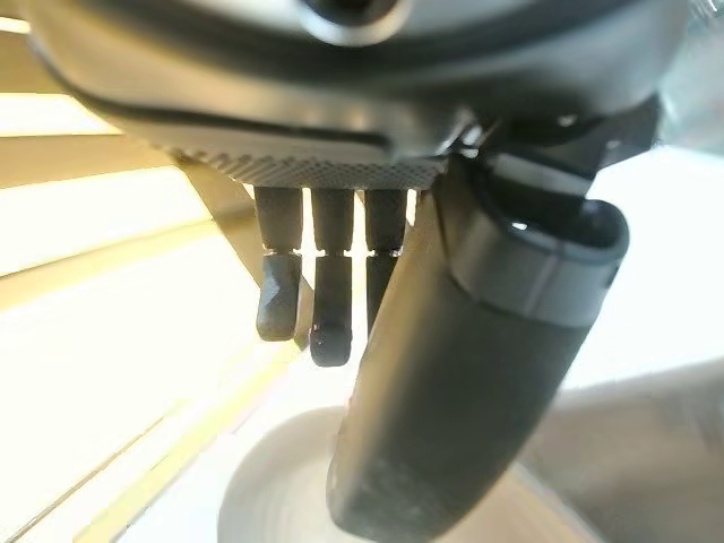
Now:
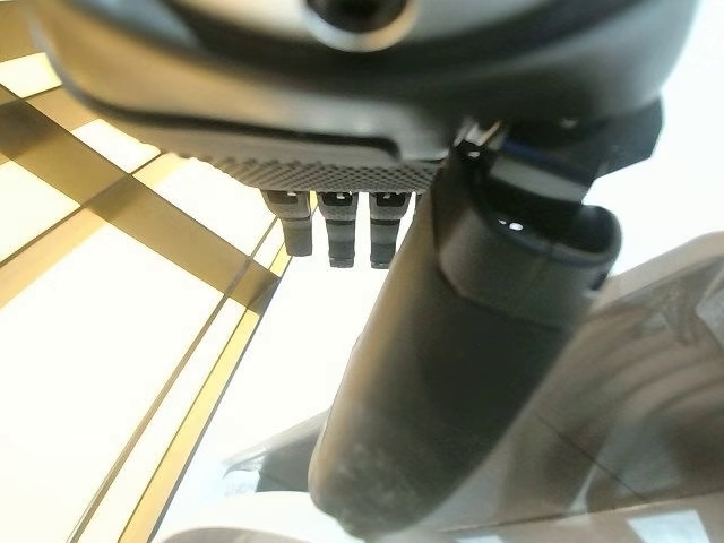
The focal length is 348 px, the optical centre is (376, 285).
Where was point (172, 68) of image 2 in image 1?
on the gripper
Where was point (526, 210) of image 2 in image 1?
on the gripper
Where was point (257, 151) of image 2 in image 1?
on the gripper
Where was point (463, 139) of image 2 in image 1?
on the gripper
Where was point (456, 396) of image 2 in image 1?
on the gripper
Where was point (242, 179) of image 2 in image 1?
on the gripper
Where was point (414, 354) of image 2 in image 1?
on the gripper
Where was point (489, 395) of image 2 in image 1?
on the gripper
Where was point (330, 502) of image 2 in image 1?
on the gripper
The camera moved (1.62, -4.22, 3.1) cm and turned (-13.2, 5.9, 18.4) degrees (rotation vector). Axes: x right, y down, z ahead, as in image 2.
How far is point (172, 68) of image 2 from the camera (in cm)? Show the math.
Match in image 1: it moves with the camera, so can't triangulate
Depth by eye ≈ 4.5 cm
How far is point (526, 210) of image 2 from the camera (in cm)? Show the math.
Match in image 1: it moves with the camera, so can't triangulate
Depth by eye ≈ 5.4 cm
